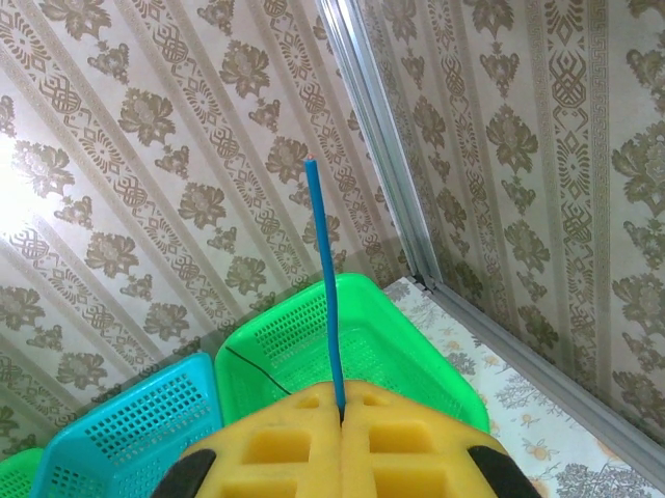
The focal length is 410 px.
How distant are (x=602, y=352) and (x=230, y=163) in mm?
520

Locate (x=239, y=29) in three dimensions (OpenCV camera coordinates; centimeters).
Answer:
(-12.3, -28.1, 51.5)

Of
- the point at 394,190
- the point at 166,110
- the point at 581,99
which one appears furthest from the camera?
the point at 394,190

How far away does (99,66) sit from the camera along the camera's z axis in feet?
1.56

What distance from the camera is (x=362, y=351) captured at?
2.096 ft

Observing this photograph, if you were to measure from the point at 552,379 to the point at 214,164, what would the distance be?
1.743 ft

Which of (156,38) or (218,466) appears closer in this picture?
(218,466)

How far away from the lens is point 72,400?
0.62 m

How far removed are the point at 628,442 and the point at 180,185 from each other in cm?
61.4

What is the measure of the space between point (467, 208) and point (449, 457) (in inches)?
20.40

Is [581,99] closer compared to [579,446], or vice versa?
[581,99]

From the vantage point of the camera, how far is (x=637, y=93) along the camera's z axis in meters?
0.27

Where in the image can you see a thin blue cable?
[329,292]

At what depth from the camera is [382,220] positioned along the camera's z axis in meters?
0.71

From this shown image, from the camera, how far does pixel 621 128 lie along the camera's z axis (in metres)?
0.29

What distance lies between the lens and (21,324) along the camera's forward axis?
0.55 metres

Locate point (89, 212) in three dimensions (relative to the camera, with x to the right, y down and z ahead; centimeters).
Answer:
(-32.4, -4.8, 53.0)

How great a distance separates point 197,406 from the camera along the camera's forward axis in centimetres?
64.1
